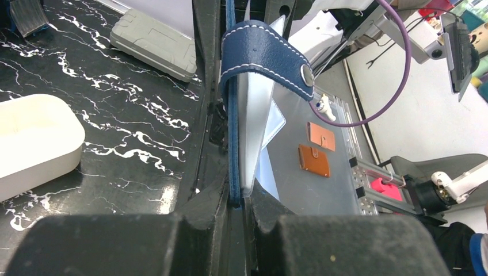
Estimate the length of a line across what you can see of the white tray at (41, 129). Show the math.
Real size ≈ 12.9 cm
Edge pixels: (42, 94), (42, 183)
Size in pixels = 183 − 94 = 89 px
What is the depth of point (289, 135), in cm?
73.2
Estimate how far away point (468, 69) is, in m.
0.585
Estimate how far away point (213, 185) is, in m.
0.105
